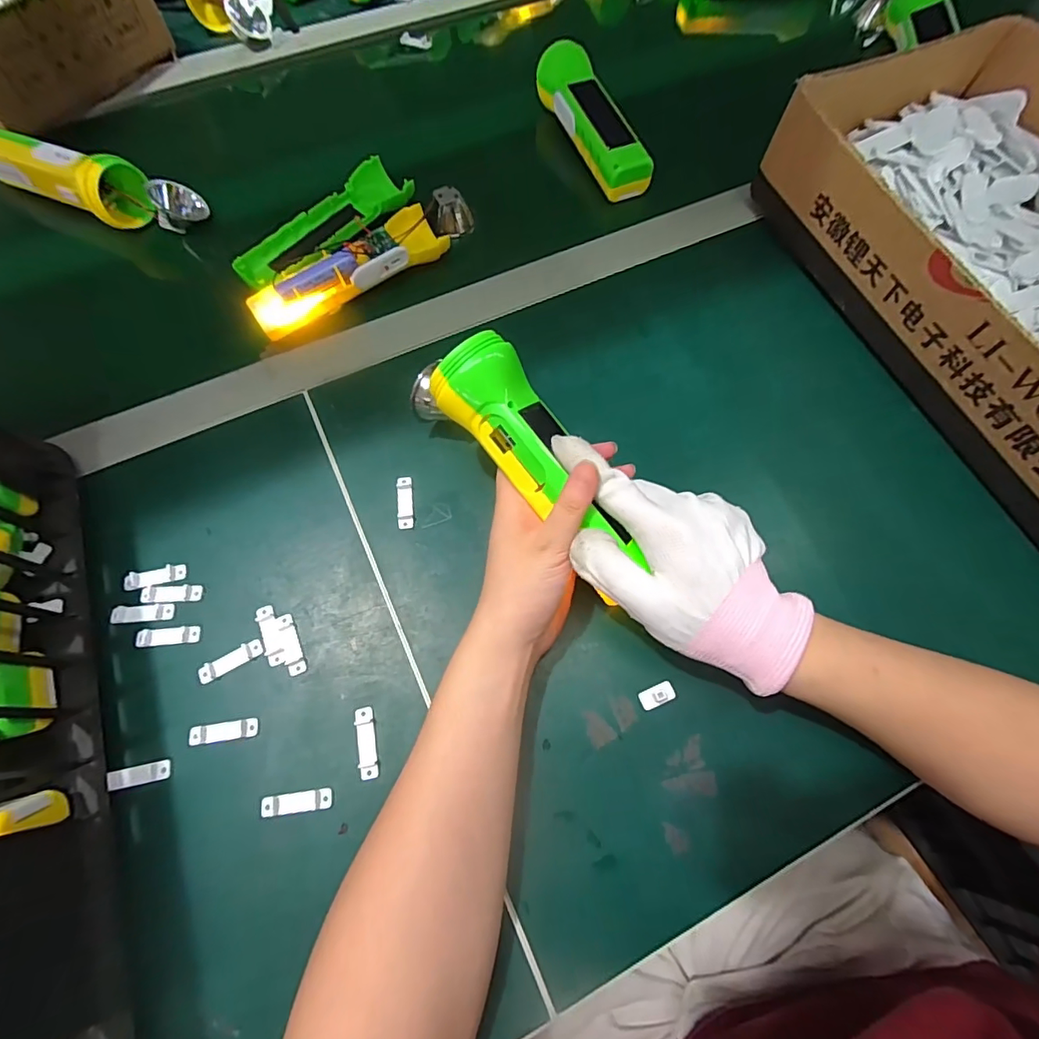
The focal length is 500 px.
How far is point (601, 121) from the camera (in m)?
0.439
